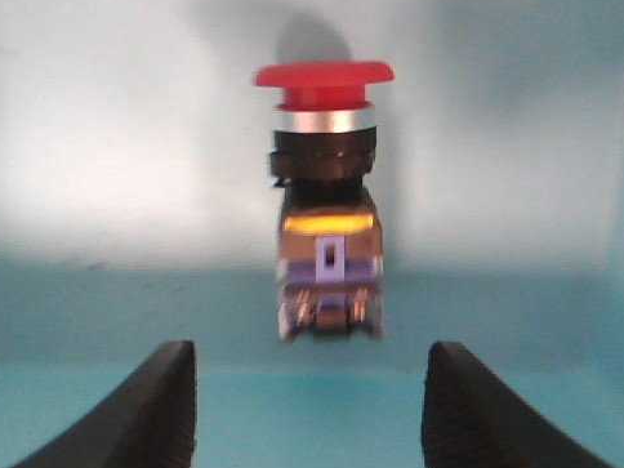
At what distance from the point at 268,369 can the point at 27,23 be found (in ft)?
0.460

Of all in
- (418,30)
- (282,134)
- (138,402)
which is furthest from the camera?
(418,30)

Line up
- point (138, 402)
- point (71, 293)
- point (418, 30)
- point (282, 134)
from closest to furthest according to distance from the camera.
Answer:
point (138, 402) < point (282, 134) < point (418, 30) < point (71, 293)

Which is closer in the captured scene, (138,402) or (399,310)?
(138,402)

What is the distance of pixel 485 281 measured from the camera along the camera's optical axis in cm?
22.4

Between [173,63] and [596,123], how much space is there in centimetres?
13.9

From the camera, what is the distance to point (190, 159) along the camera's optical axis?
0.213m

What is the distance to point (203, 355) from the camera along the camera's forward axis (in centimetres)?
23.0

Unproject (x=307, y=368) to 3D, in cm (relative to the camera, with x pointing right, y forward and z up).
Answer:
(-0.2, 23.1, -4.9)

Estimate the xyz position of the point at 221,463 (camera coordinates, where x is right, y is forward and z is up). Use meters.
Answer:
(-0.026, 0.179, -0.064)

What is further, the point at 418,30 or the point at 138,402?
the point at 418,30

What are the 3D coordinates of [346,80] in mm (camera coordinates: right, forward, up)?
(9, 174, 42)

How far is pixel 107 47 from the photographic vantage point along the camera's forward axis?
20.4 centimetres

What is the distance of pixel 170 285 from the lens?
22.4 cm

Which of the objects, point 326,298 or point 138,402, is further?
point 326,298

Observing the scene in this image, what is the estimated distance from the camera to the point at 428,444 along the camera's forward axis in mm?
114

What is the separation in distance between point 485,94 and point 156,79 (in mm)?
107

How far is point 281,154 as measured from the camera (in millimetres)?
184

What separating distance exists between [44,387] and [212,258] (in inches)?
2.77

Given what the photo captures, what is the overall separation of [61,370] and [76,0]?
0.410 ft

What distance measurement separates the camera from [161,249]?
22.1cm

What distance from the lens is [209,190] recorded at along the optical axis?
21.6cm

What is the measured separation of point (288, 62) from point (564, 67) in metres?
0.089
